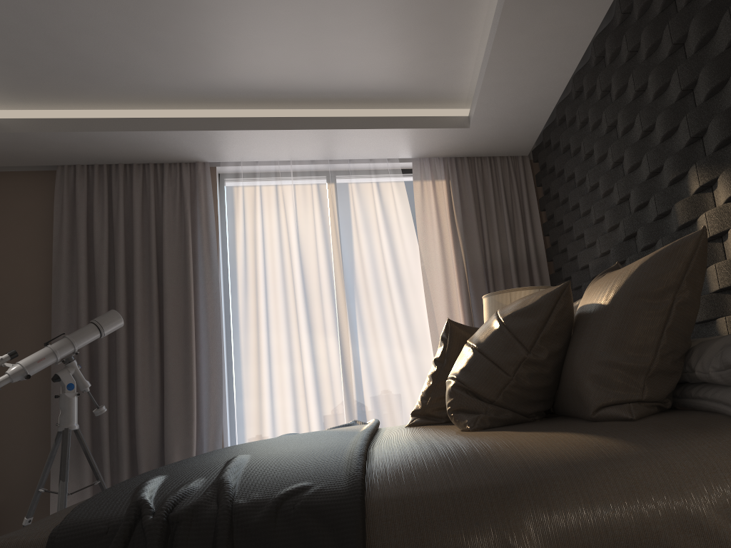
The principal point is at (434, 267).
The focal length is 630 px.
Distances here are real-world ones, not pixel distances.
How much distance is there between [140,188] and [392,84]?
190cm

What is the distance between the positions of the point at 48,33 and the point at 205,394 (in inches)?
89.5

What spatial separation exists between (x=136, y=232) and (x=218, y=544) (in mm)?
3619

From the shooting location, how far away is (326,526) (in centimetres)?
113

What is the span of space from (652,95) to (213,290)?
120 inches

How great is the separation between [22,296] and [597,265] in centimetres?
371

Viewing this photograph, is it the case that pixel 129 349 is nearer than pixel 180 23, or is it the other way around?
pixel 180 23

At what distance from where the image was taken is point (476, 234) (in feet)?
15.7

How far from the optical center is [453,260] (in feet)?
15.8

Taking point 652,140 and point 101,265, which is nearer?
point 652,140

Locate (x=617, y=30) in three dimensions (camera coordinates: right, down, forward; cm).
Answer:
(90, -117, 308)

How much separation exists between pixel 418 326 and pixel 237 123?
1.87m

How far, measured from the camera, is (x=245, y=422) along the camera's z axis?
421cm

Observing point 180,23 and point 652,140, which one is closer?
point 652,140

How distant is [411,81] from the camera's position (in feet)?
13.2

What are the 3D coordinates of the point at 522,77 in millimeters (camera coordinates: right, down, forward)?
(527, -1133, 3736)

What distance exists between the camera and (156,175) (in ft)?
14.6

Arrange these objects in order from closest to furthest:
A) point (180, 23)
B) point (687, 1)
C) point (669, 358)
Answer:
point (669, 358), point (687, 1), point (180, 23)

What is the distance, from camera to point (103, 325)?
3.62 m

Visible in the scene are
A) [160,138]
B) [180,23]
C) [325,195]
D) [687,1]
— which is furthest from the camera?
[325,195]

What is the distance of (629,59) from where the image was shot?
3.01 m

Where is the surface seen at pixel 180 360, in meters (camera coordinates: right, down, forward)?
(-1.66, 0.61, 4.11)

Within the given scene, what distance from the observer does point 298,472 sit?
130 cm
